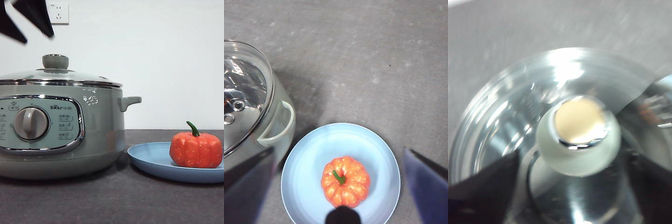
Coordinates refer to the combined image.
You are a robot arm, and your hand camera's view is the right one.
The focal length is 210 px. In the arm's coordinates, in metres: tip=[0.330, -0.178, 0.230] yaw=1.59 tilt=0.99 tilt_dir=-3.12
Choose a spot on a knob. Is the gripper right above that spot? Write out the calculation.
Knob: at (578, 135)
Where the gripper would land: (573, 219)
Gap right in the picture ≈ 0.006 m
Gap up in the picture ≈ 0.029 m
Picture right, in the arm's axes = (cos(yaw), sin(yaw)) = (cos(1.59), sin(1.59)) = (-0.019, 1.000)
Picture up, in the arm's axes = (-sin(yaw), cos(yaw)) = (-1.000, -0.019)
Move = gap right × picture right + gap up × picture up = 0.006 × (-0.019, 1.000) + 0.029 × (-1.000, -0.019) = (-0.029, 0.005) m
Goal = tip + move = (0.330, -0.178) + (-0.029, 0.005) = (0.301, -0.173) m
Length of the move = √((-0.029)² + 0.005²) = 0.029 m
Lined up (within 0.02 m)? 0.029 ≥ 0.02, so no
